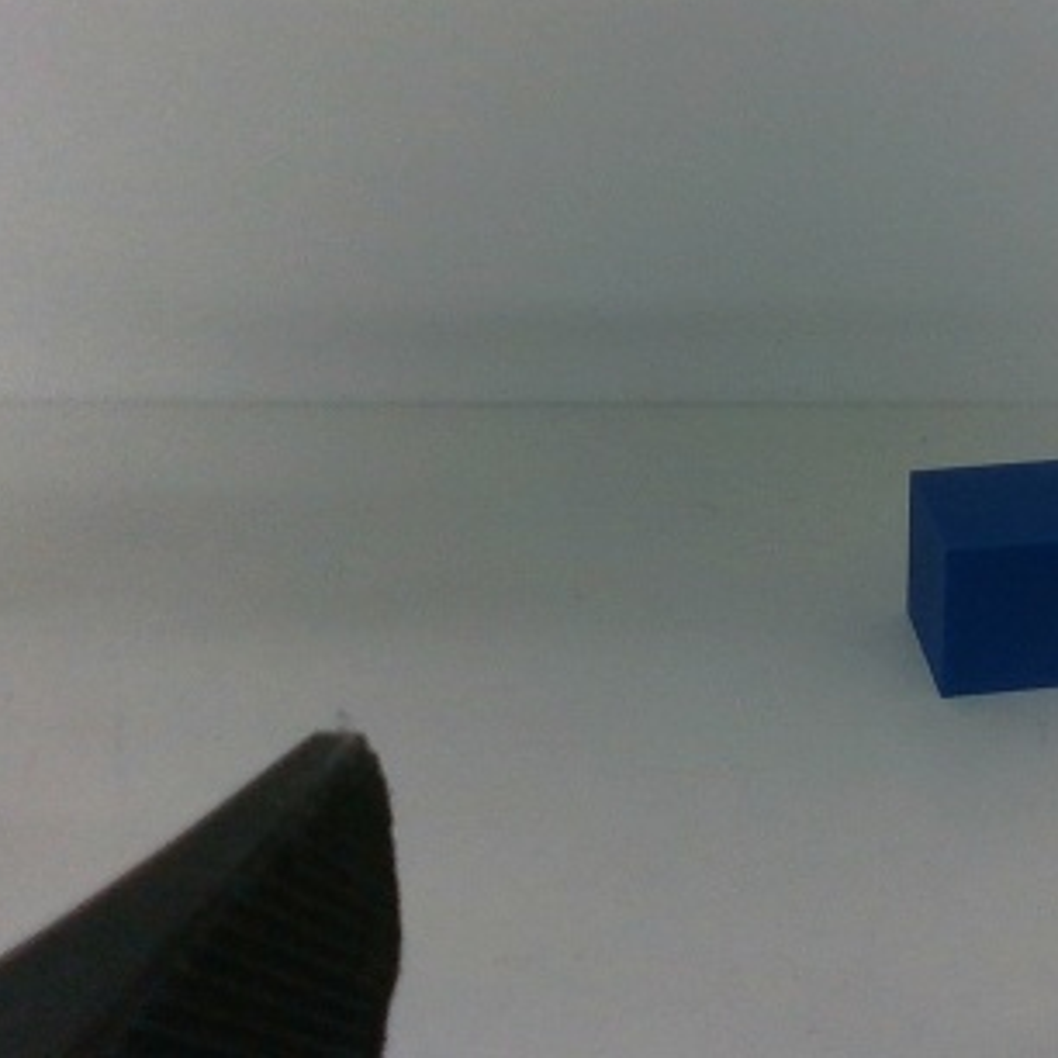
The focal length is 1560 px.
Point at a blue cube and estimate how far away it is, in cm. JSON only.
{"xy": [1014, 575], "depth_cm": 44.0}
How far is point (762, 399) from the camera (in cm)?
65.0
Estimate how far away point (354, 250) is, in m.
0.63
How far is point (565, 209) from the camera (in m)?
0.62
